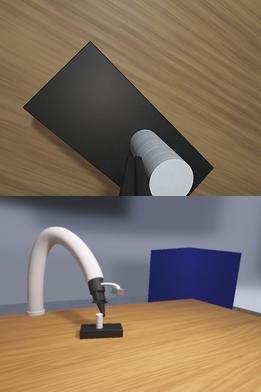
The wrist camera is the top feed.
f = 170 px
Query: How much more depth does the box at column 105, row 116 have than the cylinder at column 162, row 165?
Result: Approximately 5 cm.
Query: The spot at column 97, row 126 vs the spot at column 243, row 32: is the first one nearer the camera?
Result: Yes.
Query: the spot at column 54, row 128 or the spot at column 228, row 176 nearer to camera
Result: The spot at column 54, row 128.
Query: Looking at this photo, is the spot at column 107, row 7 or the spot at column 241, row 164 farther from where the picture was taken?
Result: The spot at column 241, row 164.
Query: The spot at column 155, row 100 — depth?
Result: Approximately 19 cm.
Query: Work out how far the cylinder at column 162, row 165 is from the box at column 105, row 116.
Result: Approximately 7 cm.
